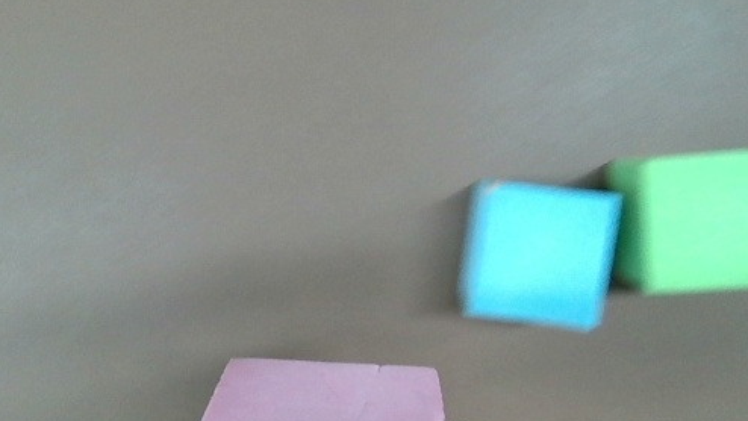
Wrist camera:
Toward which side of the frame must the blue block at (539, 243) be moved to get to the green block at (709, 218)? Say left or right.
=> right
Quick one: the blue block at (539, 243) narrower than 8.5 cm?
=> yes
